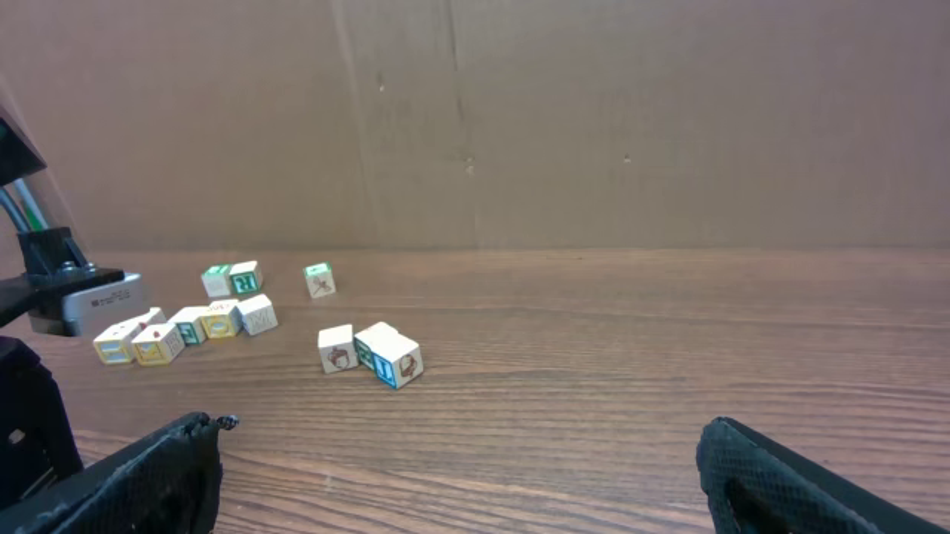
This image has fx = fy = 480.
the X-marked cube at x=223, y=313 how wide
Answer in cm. 3.8
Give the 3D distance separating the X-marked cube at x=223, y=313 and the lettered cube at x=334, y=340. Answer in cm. 15.7
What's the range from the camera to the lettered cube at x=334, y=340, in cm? 43.1
